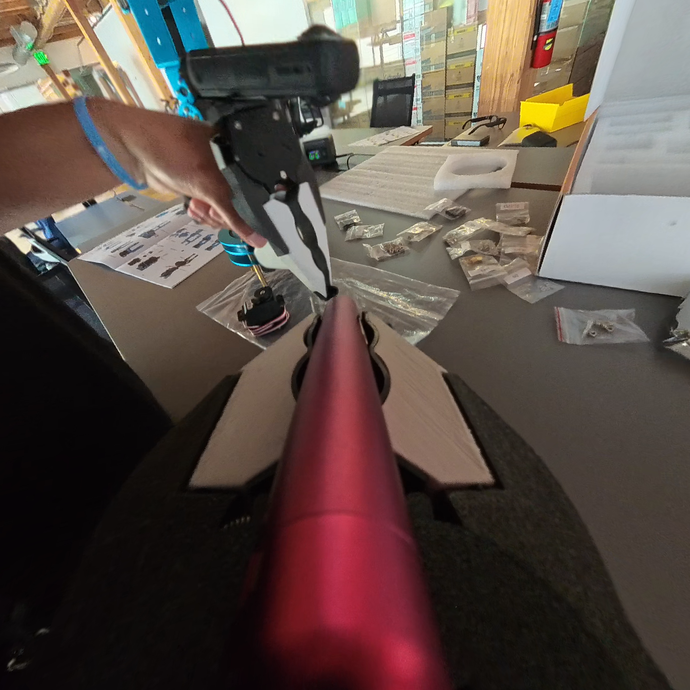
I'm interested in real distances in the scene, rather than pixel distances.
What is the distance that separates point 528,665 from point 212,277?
52.0cm

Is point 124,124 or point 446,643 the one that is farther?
point 124,124

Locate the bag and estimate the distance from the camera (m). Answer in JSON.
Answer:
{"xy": [395, 298], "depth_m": 0.339}

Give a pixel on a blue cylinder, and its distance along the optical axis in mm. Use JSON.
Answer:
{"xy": [234, 249], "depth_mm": 368}

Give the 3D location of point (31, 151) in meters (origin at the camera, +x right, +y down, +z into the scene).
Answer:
(-0.228, -0.141, 0.210)

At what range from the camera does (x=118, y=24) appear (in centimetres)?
488.8

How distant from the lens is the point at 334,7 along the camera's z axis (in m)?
3.851

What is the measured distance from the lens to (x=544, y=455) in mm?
197

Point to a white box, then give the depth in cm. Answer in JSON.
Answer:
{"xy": [616, 239], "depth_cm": 25.3}

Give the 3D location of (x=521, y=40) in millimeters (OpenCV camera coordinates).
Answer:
(1113, -1920, 1827)

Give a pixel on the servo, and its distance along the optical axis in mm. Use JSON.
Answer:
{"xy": [263, 312], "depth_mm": 325}

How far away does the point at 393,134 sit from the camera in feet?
6.572

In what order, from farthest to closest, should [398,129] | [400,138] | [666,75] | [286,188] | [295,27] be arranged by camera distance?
[295,27] → [398,129] → [400,138] → [666,75] → [286,188]

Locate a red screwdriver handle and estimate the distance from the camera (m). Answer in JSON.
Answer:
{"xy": [336, 485], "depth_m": 0.052}

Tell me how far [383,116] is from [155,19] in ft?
8.953

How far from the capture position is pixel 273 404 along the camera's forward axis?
0.273ft

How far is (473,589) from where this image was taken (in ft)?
0.146

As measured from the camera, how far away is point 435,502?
0.063 meters

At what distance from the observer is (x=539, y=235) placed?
363 millimetres

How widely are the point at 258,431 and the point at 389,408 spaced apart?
36 millimetres

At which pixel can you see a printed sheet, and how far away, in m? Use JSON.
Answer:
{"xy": [156, 250], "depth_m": 0.591}

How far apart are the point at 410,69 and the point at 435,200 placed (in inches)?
184.86

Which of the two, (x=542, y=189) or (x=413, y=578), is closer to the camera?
(x=413, y=578)
